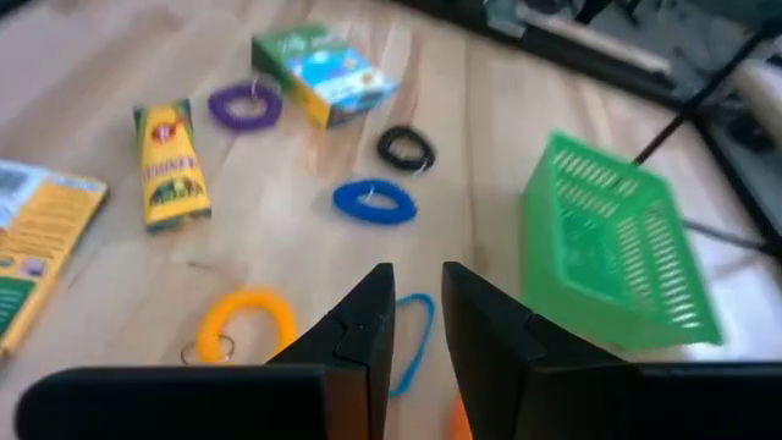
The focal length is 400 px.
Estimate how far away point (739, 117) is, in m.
0.541
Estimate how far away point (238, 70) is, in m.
0.337
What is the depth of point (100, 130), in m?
0.259
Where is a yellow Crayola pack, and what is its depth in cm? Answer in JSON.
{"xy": [177, 203], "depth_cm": 22.0}
